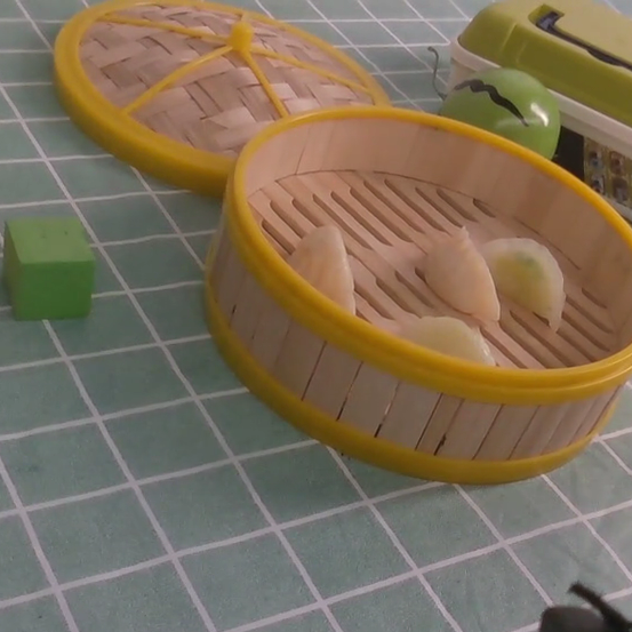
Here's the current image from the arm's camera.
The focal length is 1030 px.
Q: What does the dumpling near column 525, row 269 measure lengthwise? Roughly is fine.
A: 5 cm
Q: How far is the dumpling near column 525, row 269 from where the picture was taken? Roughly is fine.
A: 54 cm
